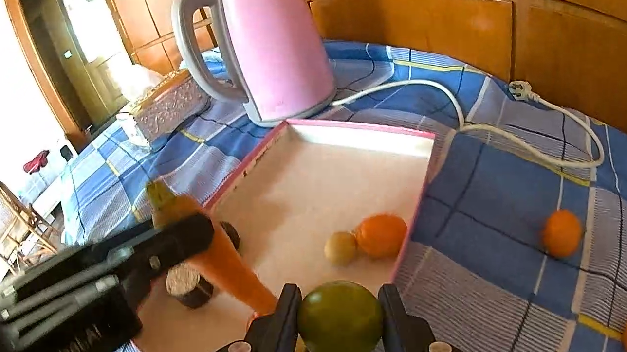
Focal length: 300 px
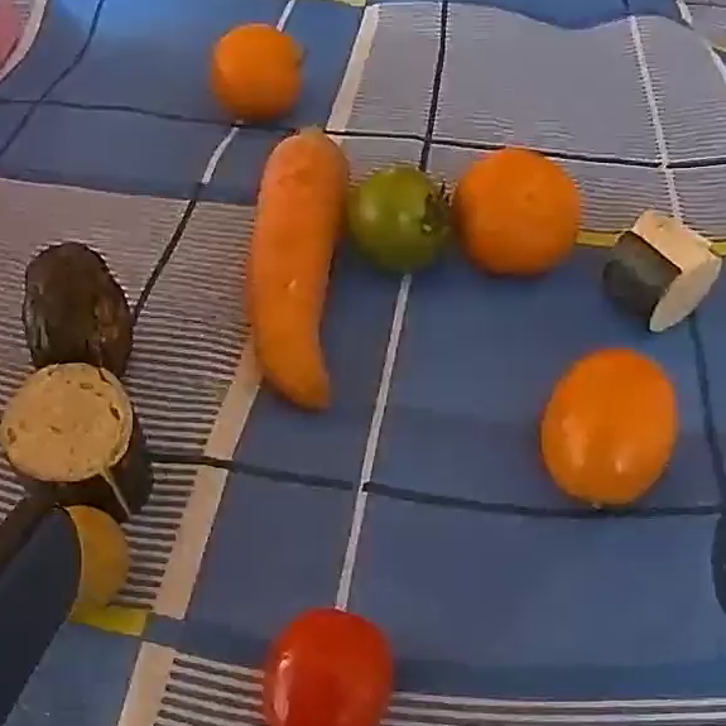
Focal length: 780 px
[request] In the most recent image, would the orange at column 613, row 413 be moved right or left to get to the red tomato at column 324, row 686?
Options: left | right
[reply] left
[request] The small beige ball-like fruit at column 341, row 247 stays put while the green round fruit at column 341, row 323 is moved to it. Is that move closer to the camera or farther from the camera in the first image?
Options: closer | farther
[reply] farther
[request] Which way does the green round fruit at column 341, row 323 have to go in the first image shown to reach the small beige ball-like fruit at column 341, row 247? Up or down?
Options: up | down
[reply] up
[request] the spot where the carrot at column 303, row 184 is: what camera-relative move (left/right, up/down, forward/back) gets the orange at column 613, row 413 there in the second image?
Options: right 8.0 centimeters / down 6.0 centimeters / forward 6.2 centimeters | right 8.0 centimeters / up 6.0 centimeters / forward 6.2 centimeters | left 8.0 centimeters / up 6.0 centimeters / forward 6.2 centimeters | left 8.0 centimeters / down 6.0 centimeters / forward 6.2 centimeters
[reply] left 8.0 centimeters / up 6.0 centimeters / forward 6.2 centimeters
